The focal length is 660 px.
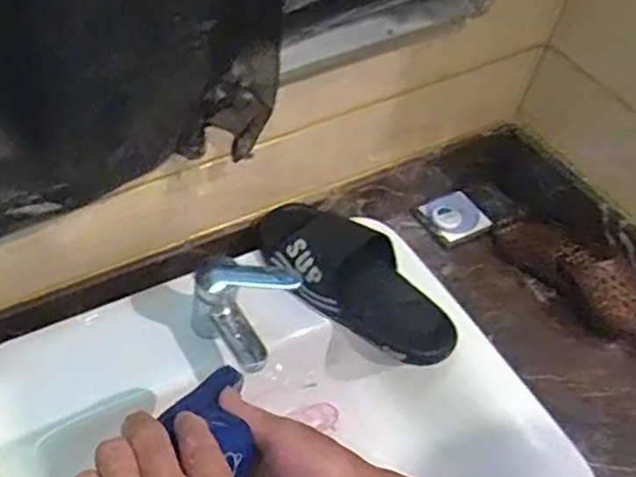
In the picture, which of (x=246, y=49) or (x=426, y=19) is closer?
(x=246, y=49)

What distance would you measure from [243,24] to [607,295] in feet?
1.900

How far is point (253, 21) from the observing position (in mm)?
603

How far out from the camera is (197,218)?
849 millimetres

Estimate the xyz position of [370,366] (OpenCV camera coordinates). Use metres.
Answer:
(0.065, 0.167, 0.860)

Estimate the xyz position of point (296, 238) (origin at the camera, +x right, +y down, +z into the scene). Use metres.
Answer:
(-0.029, 0.001, 0.786)

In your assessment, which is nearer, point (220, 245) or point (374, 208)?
point (220, 245)

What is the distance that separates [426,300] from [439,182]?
31.1cm

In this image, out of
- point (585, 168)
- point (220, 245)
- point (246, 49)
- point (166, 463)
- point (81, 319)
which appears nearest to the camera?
point (166, 463)

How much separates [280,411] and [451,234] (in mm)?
391

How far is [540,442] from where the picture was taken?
0.718 metres

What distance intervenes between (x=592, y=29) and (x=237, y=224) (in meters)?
0.501

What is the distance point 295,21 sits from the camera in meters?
0.677

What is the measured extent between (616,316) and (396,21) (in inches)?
18.22

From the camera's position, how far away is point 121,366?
72.6cm

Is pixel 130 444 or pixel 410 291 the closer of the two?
pixel 130 444

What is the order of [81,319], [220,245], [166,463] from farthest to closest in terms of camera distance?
[220,245], [81,319], [166,463]

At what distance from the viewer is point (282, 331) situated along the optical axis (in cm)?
80.6

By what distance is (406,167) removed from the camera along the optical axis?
100.1 centimetres

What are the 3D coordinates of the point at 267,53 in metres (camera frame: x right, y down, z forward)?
(-0.050, -0.168, 0.634)

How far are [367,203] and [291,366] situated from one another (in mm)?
287

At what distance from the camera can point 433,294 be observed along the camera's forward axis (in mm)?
812

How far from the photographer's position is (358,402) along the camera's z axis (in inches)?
31.21
